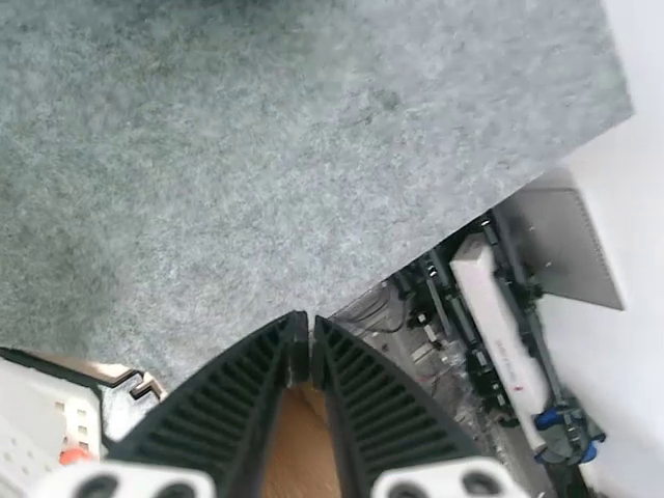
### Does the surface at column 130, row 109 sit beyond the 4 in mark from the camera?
Yes

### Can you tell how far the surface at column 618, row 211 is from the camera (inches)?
32.8

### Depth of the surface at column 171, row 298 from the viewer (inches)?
10.4

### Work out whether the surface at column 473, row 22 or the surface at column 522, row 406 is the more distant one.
surface at column 522, row 406

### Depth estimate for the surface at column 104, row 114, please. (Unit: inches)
9.4

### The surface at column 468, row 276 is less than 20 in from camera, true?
No

